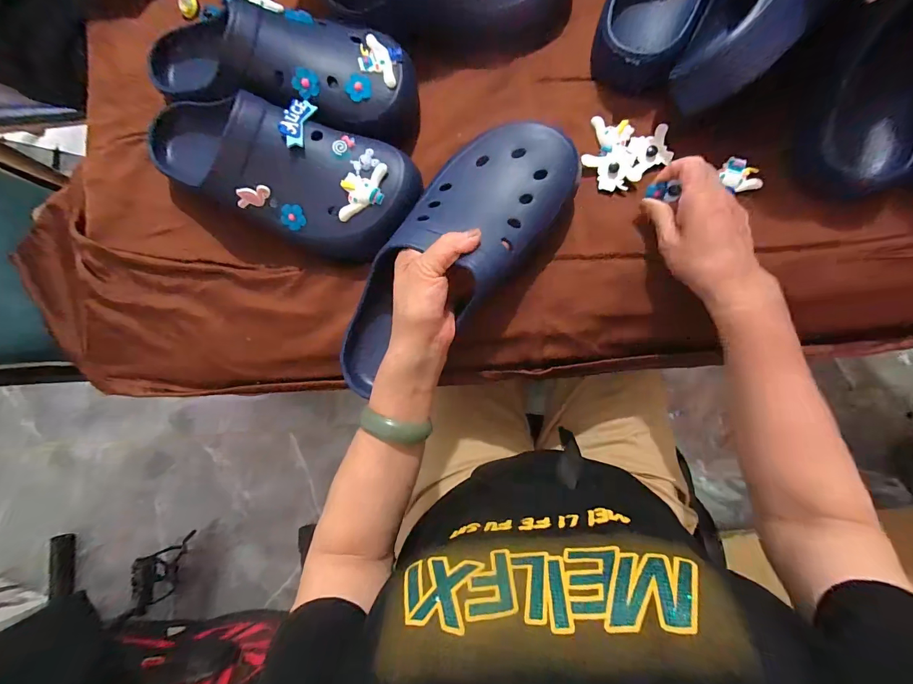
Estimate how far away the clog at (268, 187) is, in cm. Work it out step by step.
Edge pixels: (165, 106), (401, 223)
Physical span ~ 25.1 cm
Span in pixels = sqrt((401 - 165)**2 + (223 - 106)**2) = 263 px
Focal length ~ 380 px
Distance from the camera = focal length * physical span / span in pixels = 380 * 25.1 / 263 = 36.3 cm
